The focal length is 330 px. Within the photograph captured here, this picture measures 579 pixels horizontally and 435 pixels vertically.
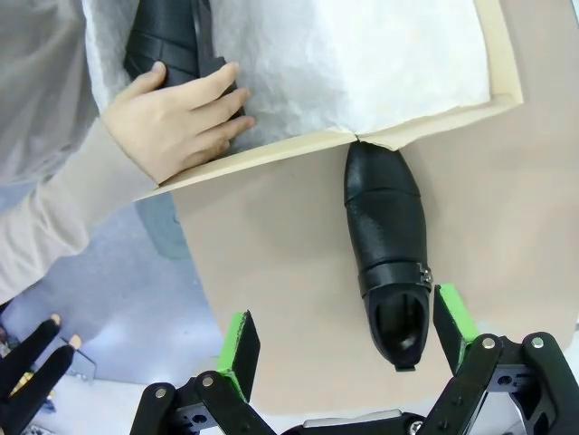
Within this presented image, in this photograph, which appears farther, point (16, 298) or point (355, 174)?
point (16, 298)

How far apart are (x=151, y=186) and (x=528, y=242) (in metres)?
0.466

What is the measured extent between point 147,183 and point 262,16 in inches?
7.25

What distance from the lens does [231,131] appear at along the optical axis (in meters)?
0.287

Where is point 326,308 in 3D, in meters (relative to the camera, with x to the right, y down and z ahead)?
(0.048, 0.117, 0.439)

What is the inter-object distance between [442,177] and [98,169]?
360mm

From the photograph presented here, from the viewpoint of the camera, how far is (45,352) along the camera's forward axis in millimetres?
1969

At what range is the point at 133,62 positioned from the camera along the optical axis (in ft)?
0.906

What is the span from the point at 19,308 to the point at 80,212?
8.851 ft

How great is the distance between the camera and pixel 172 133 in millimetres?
242

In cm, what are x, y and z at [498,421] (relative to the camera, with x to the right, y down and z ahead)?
(142.4, 135.9, 162.4)

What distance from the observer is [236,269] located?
0.434 m

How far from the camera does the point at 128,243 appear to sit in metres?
1.521

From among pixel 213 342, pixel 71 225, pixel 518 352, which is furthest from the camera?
pixel 213 342

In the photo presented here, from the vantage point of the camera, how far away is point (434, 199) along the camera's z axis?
37.3 cm

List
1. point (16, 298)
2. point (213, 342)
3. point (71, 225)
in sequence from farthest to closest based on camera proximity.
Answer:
point (16, 298) > point (213, 342) > point (71, 225)

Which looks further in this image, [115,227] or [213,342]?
[213,342]

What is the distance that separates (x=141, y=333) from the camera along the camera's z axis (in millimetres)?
1731

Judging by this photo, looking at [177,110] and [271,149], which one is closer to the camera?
[177,110]

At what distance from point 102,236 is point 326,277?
59.82 inches

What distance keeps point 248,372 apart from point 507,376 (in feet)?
0.314

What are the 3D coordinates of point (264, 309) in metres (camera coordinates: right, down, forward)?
(-0.037, 0.122, 0.451)

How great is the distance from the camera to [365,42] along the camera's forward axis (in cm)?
23.0
